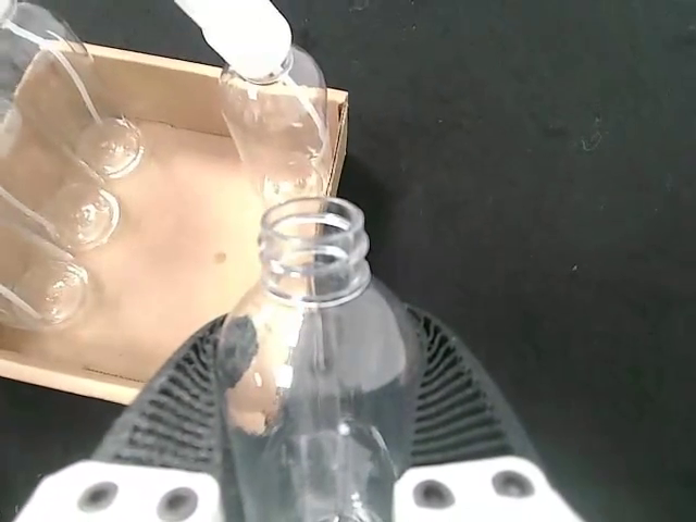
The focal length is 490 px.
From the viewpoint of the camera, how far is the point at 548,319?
0.243 meters

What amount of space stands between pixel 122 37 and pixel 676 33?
1.098 ft

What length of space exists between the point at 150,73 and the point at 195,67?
24 mm

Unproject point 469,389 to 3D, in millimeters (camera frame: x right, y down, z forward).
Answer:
(25, 26, 98)

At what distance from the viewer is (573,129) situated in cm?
27.6

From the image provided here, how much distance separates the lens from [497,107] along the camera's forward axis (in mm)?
281

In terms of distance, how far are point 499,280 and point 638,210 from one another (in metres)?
0.085

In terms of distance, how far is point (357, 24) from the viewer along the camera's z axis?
0.987 feet

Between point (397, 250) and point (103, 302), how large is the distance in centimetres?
15.1

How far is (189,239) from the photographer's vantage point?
0.259m

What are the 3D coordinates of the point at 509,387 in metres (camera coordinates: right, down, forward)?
(0.079, 0.062, 0.233)

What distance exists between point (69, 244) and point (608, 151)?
291 millimetres

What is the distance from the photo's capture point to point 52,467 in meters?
0.226

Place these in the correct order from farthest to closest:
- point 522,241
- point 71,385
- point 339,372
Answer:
point 522,241
point 71,385
point 339,372

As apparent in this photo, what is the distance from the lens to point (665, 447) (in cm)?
22.4

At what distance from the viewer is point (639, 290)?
247 millimetres

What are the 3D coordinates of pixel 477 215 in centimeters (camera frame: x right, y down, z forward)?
(7.2, -2.2, 26.1)

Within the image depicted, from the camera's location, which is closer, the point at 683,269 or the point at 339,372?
the point at 339,372

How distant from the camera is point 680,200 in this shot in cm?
26.2

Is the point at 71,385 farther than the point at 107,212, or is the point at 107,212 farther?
the point at 107,212

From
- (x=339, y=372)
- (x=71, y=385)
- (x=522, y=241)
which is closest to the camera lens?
(x=339, y=372)

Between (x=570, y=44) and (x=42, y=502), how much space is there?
328 millimetres

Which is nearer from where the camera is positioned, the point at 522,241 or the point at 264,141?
the point at 264,141
